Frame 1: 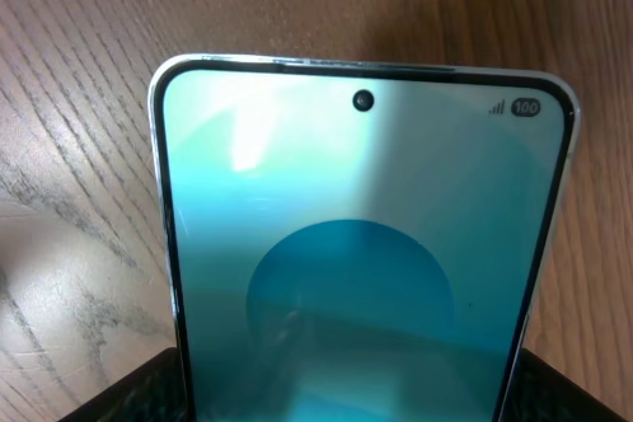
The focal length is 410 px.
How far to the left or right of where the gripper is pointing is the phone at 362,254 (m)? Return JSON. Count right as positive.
{"right_m": 0.005}
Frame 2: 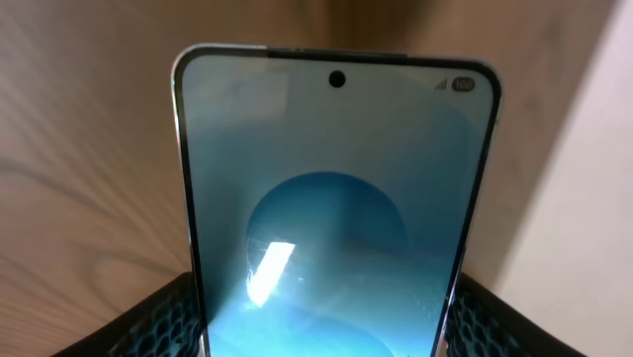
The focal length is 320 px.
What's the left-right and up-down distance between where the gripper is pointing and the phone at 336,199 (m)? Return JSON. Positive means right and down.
{"right_m": 0.005, "down_m": -0.034}
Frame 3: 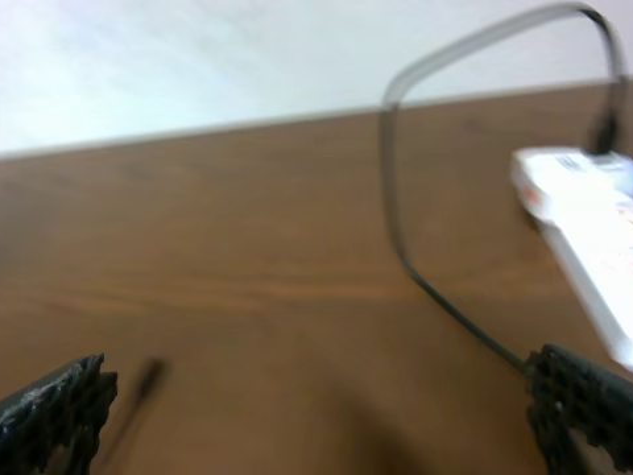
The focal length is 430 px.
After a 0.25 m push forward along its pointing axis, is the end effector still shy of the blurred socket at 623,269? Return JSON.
{"value": false}
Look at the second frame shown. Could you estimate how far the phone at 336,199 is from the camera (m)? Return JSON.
{"value_m": 0.078}
